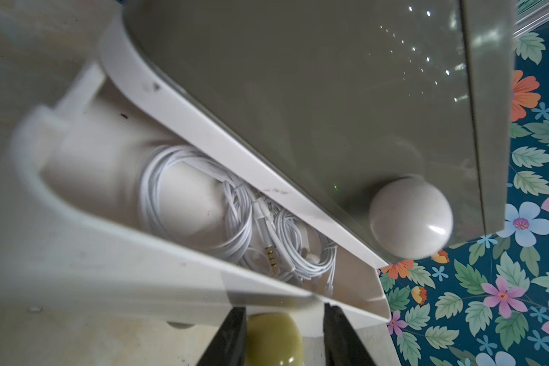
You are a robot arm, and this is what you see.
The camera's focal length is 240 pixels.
Does the yellow knob near (273, 353) lie closer than 40 mm to the tips of the claw?
(A) No
(B) Yes

(B)

